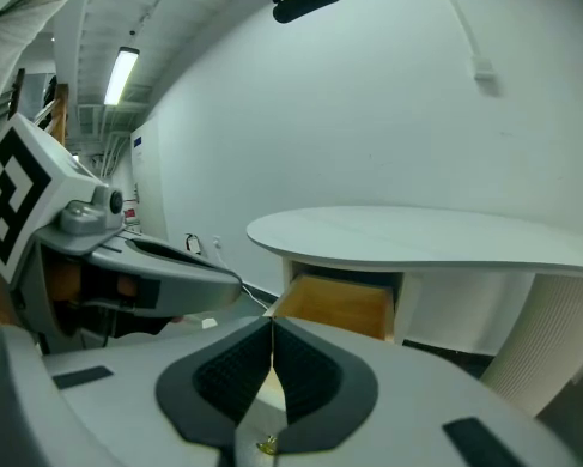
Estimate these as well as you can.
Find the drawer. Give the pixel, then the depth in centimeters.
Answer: x=341, y=303, 42.2 centimeters
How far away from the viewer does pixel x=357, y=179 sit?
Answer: around 78.3 centimeters
